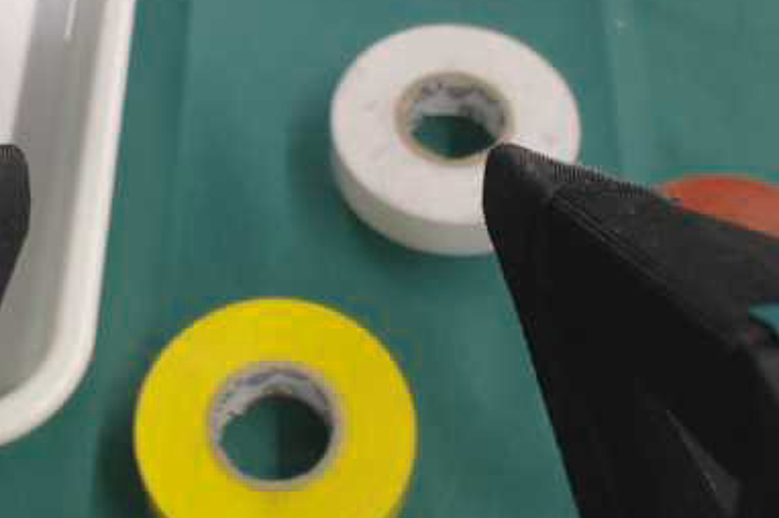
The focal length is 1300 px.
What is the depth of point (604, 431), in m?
0.13
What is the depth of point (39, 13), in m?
0.46
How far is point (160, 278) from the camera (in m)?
0.40
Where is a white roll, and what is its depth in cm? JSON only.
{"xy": [443, 70], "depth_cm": 41.6}
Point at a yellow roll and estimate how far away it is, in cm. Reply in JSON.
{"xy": [262, 347], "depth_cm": 35.9}
